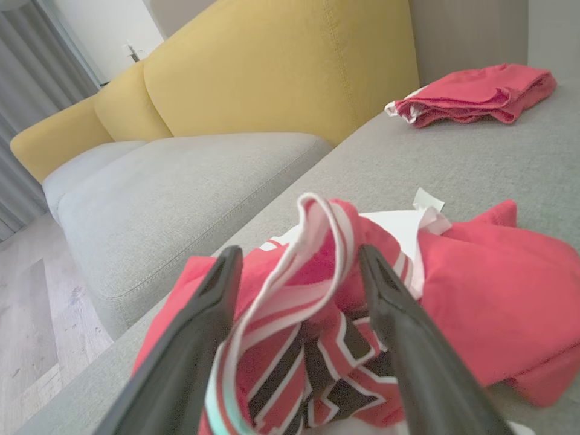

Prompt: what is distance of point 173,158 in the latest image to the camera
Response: It's roughly 85 cm from the lens.

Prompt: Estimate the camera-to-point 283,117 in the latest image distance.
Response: Around 77 cm.

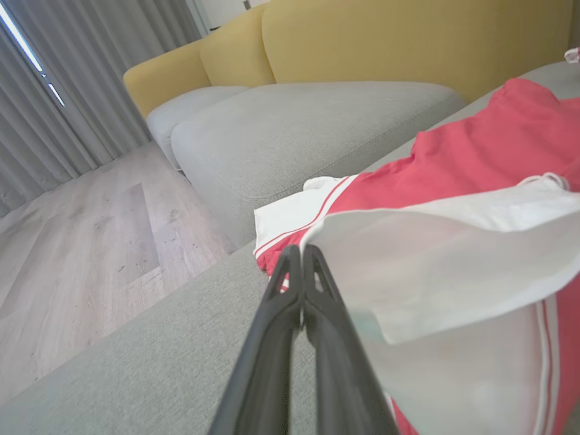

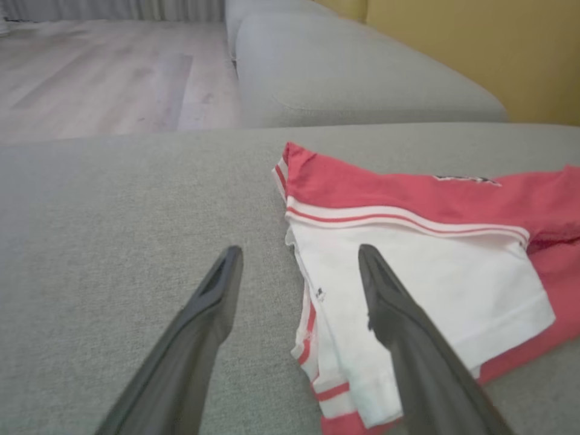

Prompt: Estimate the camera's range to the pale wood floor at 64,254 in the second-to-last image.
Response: I'd say 150 cm.

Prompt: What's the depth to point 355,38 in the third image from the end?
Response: I'd estimate 58 cm.

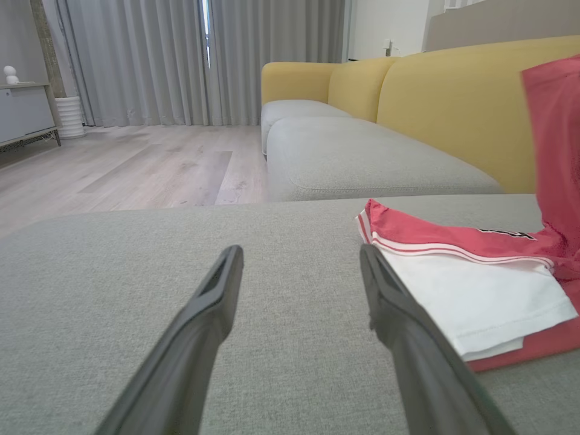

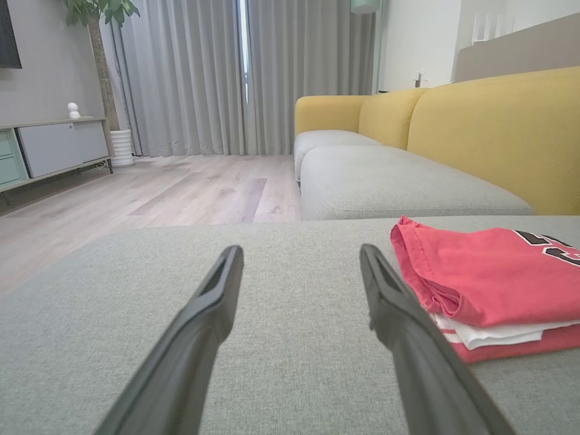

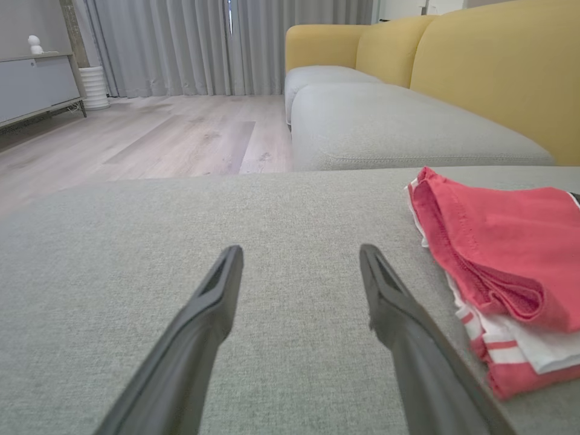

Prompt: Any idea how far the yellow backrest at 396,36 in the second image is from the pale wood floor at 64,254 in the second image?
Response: approx 173 cm

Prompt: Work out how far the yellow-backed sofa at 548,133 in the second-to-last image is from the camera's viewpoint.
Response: I'd say 72 cm.

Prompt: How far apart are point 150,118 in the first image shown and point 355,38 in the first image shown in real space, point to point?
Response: Looks like 122 cm.

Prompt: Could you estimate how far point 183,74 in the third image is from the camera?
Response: I'd estimate 172 cm.

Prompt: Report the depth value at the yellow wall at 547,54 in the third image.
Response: Somewhere near 58 cm.

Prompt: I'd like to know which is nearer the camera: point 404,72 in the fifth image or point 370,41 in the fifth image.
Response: Point 404,72 in the fifth image.

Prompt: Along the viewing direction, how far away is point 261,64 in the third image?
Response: Somewhere near 73 cm.

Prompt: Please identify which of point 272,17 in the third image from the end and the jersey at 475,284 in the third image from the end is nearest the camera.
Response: The jersey at 475,284 in the third image from the end is closer.

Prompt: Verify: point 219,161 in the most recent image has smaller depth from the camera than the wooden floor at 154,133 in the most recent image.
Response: Yes

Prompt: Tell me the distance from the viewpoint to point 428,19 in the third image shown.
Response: Somewhere near 95 cm.

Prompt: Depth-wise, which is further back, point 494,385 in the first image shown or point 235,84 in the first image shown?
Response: That's point 235,84 in the first image shown.

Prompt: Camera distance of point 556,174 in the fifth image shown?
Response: 69 cm or so.

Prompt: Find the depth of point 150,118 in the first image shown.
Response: Approximately 148 cm.

